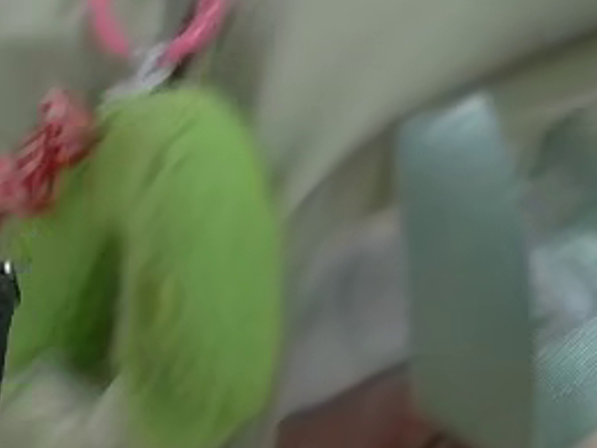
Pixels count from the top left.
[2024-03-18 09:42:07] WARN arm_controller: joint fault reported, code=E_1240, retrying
Question: i need the depth for point (331, 10)
Reply in plain English.
Answer: Point (331, 10) sits about 151mm away.

Question: Guess how far point (120, 134) is from the lens. Reply in plain English.
Answer: 123mm from the camera.

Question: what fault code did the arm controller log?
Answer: it logged E_1240

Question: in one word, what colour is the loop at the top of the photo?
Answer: pink

Question: Estimate the distance that separates the spot @ (148, 274) and point (510, 3). Reply in plain English.
Answer: Looks like 84mm.

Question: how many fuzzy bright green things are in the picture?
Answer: there's one fuzzy bright green thing.

Question: Is the spot @ (148, 274) less than 270mm from the camera? (Y/N)
Answer: Y

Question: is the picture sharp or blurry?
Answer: pretty blurry

